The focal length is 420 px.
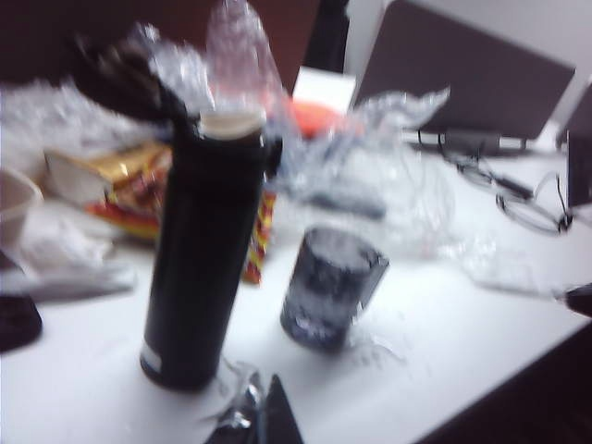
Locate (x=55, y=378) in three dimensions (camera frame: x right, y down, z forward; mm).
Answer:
(-184, 115, 312)

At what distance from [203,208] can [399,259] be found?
429 mm

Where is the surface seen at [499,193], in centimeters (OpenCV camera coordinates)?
(50.4, -7.6, 109.0)

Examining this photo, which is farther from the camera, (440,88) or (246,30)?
(440,88)

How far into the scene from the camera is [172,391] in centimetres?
33.1

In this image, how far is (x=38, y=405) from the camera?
29.2 centimetres

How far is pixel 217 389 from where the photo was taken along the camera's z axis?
0.344m

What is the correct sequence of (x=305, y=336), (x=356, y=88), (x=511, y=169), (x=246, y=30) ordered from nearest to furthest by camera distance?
1. (x=305, y=336)
2. (x=246, y=30)
3. (x=356, y=88)
4. (x=511, y=169)

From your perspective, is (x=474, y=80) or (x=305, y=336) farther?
(x=474, y=80)

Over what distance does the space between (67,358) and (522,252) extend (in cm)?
75.2

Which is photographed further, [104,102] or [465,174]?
[465,174]

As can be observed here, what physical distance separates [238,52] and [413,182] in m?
0.328

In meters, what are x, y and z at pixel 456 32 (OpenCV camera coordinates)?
(0.403, -0.504, 1.117)

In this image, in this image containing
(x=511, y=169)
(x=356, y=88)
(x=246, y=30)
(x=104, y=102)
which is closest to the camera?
(x=104, y=102)

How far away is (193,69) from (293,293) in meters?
0.311

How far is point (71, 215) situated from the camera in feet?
1.583

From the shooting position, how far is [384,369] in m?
0.419

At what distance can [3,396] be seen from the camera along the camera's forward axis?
0.948 feet

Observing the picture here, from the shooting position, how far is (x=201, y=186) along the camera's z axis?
0.811ft

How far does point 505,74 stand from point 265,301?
4.191 ft

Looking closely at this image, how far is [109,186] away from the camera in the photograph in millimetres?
468

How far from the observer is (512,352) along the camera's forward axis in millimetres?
507

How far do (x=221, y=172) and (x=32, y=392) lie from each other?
0.707 feet
